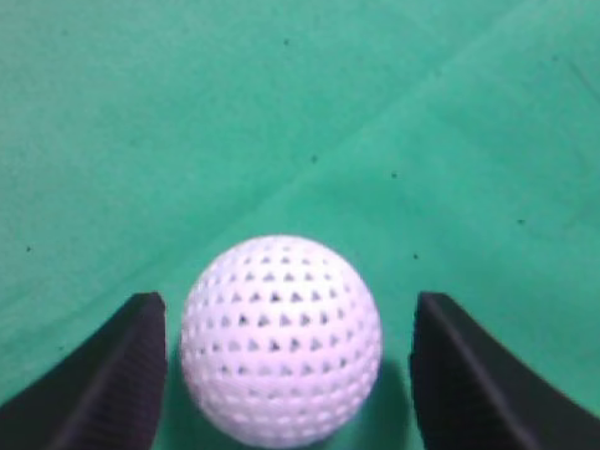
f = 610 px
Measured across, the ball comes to 3.7 cm.
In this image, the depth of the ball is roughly 10.4 cm.
